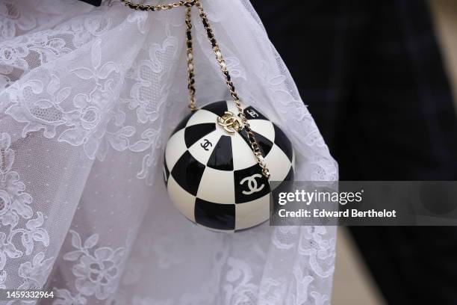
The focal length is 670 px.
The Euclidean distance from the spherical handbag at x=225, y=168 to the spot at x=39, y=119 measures 20.9 cm.
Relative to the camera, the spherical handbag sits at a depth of 72.4 cm.
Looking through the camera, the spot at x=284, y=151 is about 74.8 cm away.
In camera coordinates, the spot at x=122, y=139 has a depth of 77.0 cm.
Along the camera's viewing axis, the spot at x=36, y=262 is 74.2 cm out.
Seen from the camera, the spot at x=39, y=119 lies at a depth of 72.4 cm.
